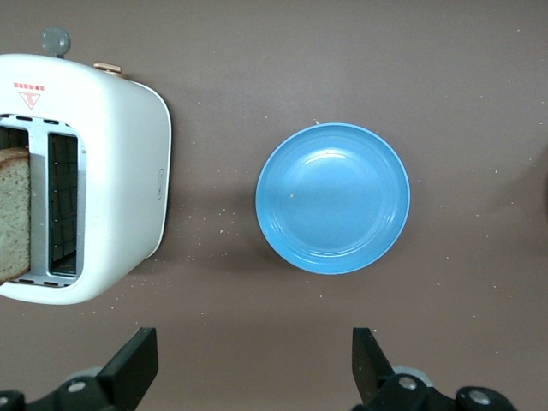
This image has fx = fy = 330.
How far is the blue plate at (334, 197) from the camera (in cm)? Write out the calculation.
Real size ≈ 19.7 cm
Opposite edges: (256, 199), (409, 199)
Size in pixels = 409 − 256 = 153 px
Distance from the camera = focal length × real size ÷ size in pixels = 330 × 19.7 ÷ 153 = 42.5 cm
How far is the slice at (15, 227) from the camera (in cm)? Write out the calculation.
Real size ≈ 11.2 cm
Opposite edges: (15, 148), (15, 278)
Size in pixels = 278 − 148 = 130 px
Distance from the camera = focal length × real size ÷ size in pixels = 330 × 11.2 ÷ 130 = 28.4 cm
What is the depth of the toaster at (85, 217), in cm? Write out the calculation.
Real size ≈ 20.9 cm
Opposite edges: (85, 65), (85, 300)
Size in pixels = 300 − 65 = 235 px
Distance from the camera = focal length × real size ÷ size in pixels = 330 × 20.9 ÷ 235 = 29.3 cm
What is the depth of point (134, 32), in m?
0.407
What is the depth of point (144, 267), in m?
0.469
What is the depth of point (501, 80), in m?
0.423
